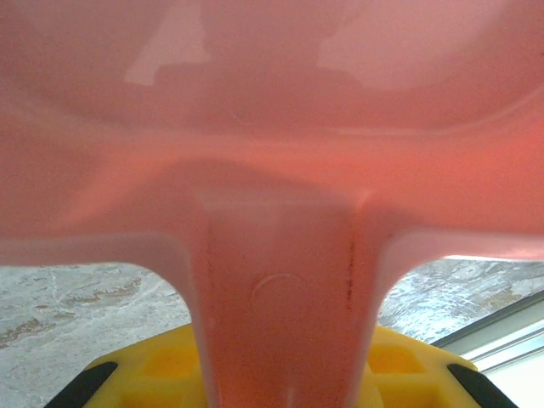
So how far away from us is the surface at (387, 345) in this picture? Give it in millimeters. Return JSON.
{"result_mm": 67}
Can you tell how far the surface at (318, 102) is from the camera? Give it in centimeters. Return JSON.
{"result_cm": 7.0}
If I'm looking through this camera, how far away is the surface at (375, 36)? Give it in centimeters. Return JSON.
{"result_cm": 6.7}
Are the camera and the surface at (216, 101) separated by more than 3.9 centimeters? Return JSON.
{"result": true}
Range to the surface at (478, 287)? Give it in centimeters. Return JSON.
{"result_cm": 15.8}
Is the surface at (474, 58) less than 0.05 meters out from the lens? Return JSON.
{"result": false}
